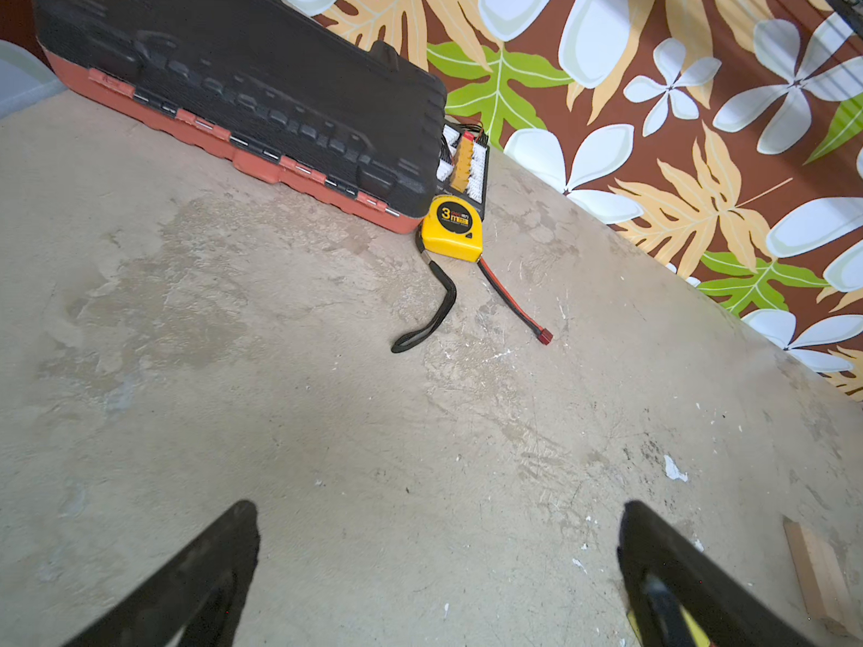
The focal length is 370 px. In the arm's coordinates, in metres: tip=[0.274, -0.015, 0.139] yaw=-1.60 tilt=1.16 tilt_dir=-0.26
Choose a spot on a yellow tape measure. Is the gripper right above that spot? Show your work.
Yellow tape measure: at (453, 236)
Going straight down, the gripper lands at: (319, 569)
Error right in the image ~ 0.069 m
Error up in the image ~ 0.232 m
Image right, in the arm's axes = (cos(yaw), sin(yaw)) = (cos(-1.60), sin(-1.60)) = (-0.029, -1.000)
Image up, in the arm's axes = (-sin(yaw), cos(yaw)) = (1.000, -0.029)
Move = error right * image right + error up * image up = 0.069 * (-0.029, -1.000) + 0.232 * (1.000, -0.029) = (0.230, -0.076) m
Goal = tip + move = (0.274, -0.015) + (0.230, -0.076) = (0.504, -0.091) m
Length of the move = sqrt(0.230**2 + (-0.076)**2) = 0.242 m
Lined up (within 0.02 m)? 0.242 >= 0.02, so no
